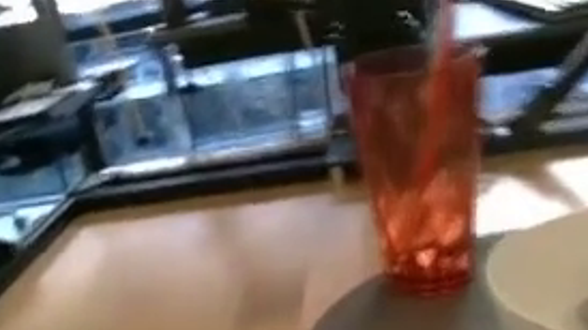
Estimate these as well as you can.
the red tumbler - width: 73 millimetres.
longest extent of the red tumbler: 169 millimetres.
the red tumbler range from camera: 433 millimetres.
